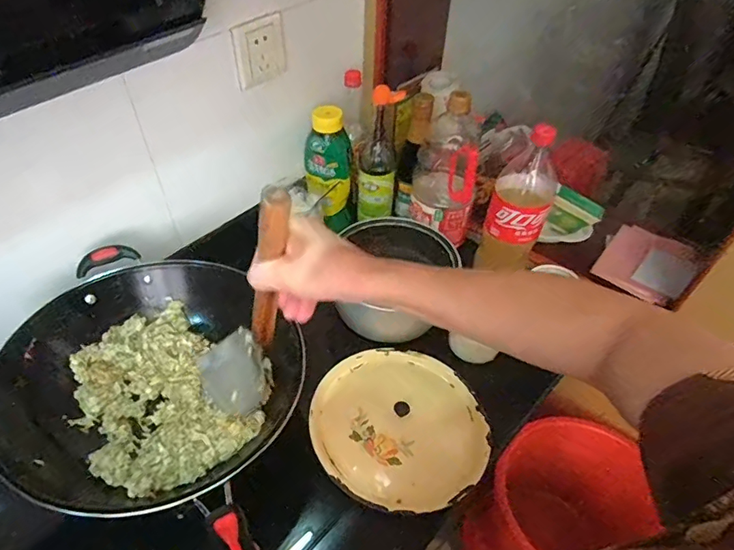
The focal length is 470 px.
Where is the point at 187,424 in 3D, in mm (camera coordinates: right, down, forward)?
(-226, 188, 561)

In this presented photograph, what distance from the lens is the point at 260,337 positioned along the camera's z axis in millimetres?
510

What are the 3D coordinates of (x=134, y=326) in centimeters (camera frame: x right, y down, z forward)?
(-33.2, 7.3, 63.7)

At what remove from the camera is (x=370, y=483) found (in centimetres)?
62.2

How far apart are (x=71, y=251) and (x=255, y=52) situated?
1.442 ft

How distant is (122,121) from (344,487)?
656 millimetres

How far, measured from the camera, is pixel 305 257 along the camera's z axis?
39.9 centimetres

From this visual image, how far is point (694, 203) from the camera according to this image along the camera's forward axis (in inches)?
45.82

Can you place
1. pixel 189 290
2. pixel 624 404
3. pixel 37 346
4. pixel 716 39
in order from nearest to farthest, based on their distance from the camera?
pixel 624 404 → pixel 37 346 → pixel 189 290 → pixel 716 39

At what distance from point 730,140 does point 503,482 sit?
29.12 inches

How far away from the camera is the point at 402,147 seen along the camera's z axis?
0.89 meters

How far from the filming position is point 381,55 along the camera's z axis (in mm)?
886

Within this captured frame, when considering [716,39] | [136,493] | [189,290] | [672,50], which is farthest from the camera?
[672,50]

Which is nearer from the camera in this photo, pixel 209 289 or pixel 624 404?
pixel 624 404

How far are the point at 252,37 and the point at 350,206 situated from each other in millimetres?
340

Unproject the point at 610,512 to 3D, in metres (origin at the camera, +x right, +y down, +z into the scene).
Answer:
(0.366, 0.363, 0.740)

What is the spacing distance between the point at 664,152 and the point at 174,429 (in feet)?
3.67

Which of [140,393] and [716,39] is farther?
[716,39]

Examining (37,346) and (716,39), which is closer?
(37,346)

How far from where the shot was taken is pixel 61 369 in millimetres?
566

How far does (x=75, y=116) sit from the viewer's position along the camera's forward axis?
70.8 centimetres

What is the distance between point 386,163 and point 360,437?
18.97 inches

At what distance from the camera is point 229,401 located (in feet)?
1.89
